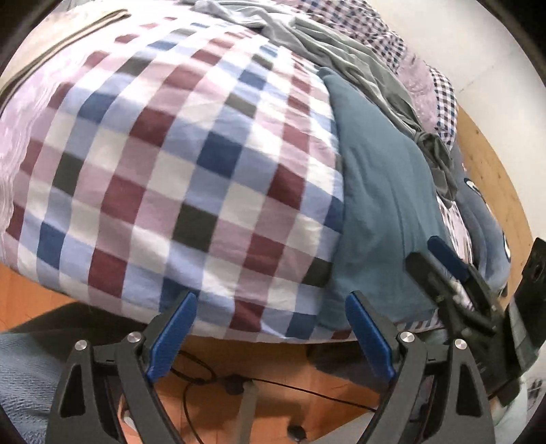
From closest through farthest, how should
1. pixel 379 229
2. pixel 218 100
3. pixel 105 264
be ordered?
pixel 105 264, pixel 218 100, pixel 379 229

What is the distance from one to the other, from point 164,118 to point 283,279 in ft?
0.466

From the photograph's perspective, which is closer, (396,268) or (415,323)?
(396,268)

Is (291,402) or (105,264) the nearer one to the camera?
(105,264)

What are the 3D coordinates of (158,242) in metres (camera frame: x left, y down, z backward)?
(0.067, 0.003, -0.115)

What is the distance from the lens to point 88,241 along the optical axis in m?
0.094

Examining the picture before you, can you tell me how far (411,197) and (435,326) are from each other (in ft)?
1.016

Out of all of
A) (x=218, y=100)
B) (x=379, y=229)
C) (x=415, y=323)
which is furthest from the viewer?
(x=415, y=323)

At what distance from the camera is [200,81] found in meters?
0.122

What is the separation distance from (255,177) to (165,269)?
0.271ft

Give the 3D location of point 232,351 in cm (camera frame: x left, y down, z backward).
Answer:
(10.0, 31.8, -51.5)

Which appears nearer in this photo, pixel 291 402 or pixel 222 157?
pixel 222 157

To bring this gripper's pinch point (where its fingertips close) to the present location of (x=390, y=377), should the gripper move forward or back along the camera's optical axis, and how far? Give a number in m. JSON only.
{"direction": "back", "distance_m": 0.077}

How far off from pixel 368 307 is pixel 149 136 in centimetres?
15.8

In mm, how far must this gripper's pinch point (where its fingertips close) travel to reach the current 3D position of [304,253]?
43

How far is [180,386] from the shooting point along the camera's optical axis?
0.421m

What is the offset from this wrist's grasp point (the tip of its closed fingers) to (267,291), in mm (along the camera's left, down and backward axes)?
(1, 5, -21)

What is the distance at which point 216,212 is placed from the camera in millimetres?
129

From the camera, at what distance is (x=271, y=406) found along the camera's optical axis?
50.7cm

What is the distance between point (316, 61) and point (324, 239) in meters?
0.394

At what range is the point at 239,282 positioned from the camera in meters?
0.141

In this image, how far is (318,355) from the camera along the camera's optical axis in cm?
56.1

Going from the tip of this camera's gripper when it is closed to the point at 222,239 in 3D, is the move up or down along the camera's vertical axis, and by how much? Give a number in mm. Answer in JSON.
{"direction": "up", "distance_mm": 33}

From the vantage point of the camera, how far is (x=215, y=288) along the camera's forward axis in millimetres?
133

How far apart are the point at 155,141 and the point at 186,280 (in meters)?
0.090

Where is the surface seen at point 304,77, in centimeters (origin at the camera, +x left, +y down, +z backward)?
(-4.3, -19.2, -19.8)

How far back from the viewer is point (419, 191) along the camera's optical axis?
8.75 inches
